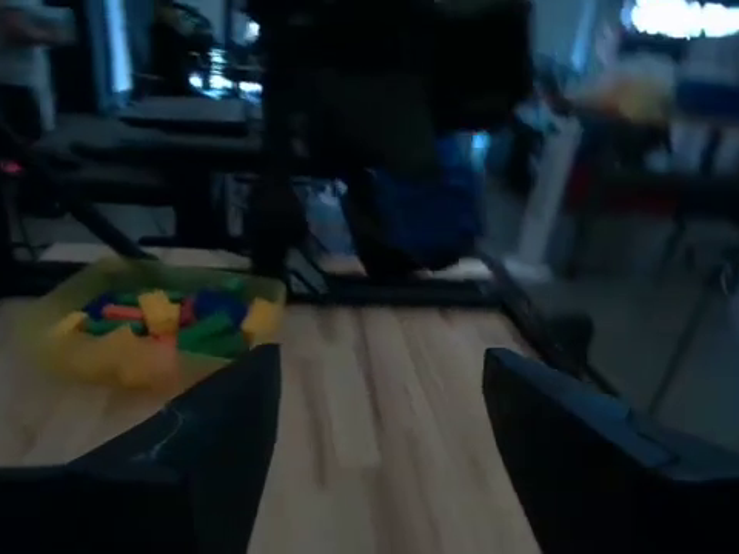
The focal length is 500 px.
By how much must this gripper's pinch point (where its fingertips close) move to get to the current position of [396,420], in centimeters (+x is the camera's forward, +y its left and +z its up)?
(42.1, -2.3, -13.3)

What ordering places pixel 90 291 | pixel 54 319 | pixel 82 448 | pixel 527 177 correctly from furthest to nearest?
pixel 527 177, pixel 90 291, pixel 54 319, pixel 82 448

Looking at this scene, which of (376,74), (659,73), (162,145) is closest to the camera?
(376,74)

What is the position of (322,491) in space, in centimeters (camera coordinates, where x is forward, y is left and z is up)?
(43.4, 4.2, -18.8)

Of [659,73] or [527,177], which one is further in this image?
[527,177]

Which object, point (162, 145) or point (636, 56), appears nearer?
point (162, 145)

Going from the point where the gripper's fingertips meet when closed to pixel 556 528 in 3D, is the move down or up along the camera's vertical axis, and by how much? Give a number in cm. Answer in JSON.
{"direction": "down", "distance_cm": 2.1}

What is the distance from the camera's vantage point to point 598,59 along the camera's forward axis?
10.688ft

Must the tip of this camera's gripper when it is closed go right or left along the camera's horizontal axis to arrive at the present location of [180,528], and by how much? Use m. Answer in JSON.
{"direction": "left", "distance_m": 0.026}

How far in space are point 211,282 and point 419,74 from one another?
509 millimetres

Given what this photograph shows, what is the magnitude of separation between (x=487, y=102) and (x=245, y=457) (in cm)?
20.7

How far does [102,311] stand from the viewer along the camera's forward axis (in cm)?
57.6

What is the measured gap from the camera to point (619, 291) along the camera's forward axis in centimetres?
307.4

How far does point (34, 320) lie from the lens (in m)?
0.504

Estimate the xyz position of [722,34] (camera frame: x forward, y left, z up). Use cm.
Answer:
(307.9, -208.9, 143.9)

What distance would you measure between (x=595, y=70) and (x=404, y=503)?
10.986 feet

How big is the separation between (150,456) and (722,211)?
157.57 inches

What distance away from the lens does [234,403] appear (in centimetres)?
7.5

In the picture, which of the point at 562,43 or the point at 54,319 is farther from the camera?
the point at 562,43

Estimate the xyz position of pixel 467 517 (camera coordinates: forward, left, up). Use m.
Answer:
(0.432, -0.083, -0.207)

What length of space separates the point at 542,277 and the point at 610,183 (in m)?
0.695

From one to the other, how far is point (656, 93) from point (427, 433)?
10.163ft

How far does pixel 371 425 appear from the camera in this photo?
20.48 inches

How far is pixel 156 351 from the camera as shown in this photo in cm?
48.5

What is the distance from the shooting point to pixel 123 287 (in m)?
0.634

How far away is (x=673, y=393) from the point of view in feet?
7.045

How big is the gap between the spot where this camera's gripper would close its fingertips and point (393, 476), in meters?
0.390
